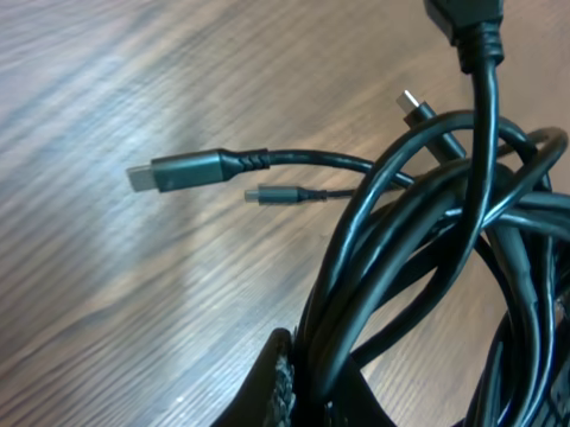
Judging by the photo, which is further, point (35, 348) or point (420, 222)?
point (35, 348)

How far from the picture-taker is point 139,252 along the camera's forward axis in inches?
9.24

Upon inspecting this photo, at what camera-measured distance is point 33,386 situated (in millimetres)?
210

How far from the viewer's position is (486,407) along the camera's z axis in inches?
4.78

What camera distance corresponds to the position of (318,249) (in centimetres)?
29.0

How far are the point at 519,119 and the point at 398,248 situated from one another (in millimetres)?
420

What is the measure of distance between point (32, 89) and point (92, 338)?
0.138 metres

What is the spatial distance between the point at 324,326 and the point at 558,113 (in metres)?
0.514

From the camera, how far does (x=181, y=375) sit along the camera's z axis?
24.4cm

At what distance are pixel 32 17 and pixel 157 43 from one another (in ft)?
0.203

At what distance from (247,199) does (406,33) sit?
21.3 cm

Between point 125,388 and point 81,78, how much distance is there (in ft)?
0.584

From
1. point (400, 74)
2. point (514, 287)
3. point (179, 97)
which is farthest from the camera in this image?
point (400, 74)

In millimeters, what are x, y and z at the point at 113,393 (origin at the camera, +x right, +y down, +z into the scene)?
(-97, 103, 227)

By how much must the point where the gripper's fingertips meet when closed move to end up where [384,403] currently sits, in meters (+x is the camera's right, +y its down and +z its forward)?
(0.077, 0.126, 0.222)

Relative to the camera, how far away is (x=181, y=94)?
0.810ft

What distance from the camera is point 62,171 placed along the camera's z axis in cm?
21.8

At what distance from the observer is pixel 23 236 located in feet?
0.689

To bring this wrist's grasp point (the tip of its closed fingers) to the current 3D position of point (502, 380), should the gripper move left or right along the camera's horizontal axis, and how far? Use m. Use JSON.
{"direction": "right", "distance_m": 0.067}

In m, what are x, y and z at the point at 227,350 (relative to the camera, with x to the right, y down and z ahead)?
(-0.037, 0.090, 0.257)

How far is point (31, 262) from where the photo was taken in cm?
21.1

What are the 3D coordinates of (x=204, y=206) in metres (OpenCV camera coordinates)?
(-0.051, -0.004, 0.252)

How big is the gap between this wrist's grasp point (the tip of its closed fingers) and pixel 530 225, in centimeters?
6.8

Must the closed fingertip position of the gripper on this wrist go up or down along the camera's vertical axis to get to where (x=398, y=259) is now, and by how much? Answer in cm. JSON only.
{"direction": "up", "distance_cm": 2.4}

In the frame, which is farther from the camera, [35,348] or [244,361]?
[244,361]

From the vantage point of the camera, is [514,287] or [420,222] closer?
[420,222]

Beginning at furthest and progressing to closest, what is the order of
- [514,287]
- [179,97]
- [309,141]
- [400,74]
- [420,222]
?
[400,74] > [309,141] > [179,97] > [514,287] > [420,222]
